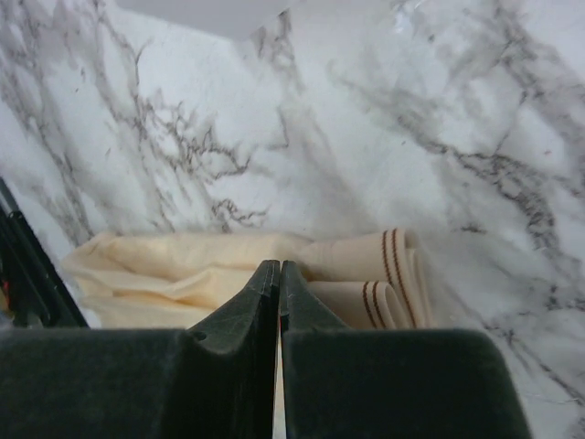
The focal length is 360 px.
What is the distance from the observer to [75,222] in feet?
0.908

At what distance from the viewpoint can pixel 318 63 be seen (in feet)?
0.478

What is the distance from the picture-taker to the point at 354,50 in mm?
137

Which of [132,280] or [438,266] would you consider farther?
[132,280]

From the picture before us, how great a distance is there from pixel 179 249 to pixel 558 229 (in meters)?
0.173

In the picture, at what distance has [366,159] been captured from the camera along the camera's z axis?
14.4 cm

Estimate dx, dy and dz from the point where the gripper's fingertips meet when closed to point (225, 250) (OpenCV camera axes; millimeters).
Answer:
(-30, -5, 34)

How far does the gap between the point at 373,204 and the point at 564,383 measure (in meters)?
0.091

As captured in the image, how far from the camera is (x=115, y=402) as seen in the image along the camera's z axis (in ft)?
0.097

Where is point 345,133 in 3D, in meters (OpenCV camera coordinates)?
(0.020, -0.036, 0.146)

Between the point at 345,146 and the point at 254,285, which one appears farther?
the point at 345,146

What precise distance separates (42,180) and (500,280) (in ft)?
1.083

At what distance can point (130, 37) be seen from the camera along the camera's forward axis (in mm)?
201

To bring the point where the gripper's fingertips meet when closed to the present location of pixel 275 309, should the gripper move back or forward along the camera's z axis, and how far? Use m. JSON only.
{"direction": "back", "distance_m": 0.051}

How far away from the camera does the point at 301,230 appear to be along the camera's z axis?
0.167 m

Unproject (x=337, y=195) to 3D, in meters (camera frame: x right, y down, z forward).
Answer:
(0.018, -0.011, 0.154)

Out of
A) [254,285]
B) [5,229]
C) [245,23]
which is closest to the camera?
[254,285]

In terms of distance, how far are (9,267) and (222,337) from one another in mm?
381

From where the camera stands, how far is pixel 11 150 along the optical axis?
0.310 metres

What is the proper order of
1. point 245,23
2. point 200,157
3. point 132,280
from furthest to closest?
point 132,280
point 200,157
point 245,23

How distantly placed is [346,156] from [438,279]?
0.199 ft

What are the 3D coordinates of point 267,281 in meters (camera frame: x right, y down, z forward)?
(-0.009, 0.019, 0.114)

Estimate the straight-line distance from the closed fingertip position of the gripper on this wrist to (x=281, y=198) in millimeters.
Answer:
36

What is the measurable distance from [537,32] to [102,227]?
26.7 cm

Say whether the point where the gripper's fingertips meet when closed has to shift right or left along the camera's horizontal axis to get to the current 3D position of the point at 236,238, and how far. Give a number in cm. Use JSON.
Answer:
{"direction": "left", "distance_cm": 2.4}

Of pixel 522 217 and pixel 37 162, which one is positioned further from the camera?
pixel 37 162

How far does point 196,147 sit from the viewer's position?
19.2 cm
